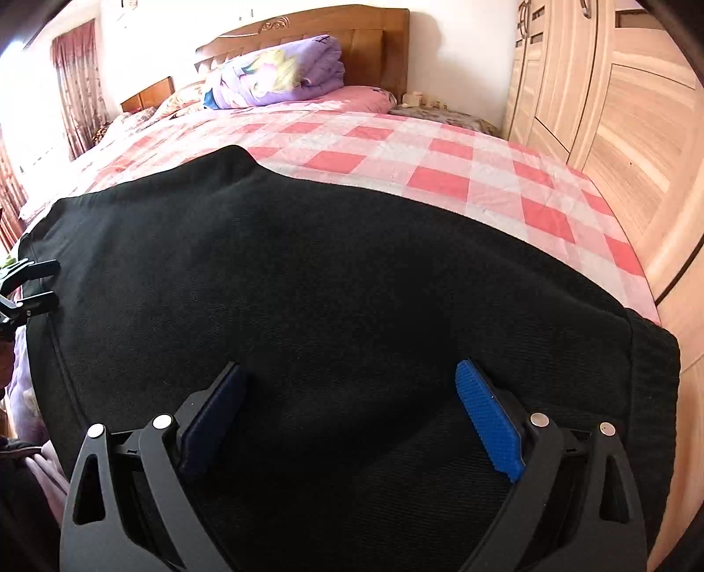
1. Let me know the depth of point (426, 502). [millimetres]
I'd say 71 millimetres.
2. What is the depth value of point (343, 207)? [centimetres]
Approximately 15.8 centimetres.
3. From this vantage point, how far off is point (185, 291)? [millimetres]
133 millimetres.
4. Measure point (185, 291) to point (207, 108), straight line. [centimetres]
Around 169.3 centimetres, point to point.
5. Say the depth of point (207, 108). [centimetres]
117.3 centimetres or so.
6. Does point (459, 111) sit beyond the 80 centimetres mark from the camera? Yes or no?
yes
